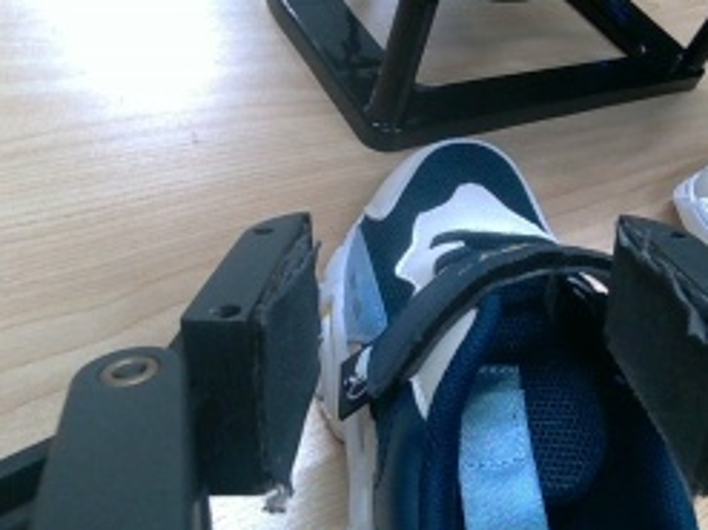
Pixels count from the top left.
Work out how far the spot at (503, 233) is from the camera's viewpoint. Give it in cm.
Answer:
About 20.5 cm.
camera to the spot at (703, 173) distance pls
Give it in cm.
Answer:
The camera is 29.1 cm from the spot at (703, 173).
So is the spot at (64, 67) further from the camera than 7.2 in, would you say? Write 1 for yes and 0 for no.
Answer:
1
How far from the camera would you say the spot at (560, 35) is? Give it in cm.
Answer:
Depth: 40.9 cm.
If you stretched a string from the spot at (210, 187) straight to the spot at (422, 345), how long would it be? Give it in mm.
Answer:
It's about 153 mm.
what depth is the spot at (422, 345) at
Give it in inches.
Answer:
Its depth is about 5.6 in.
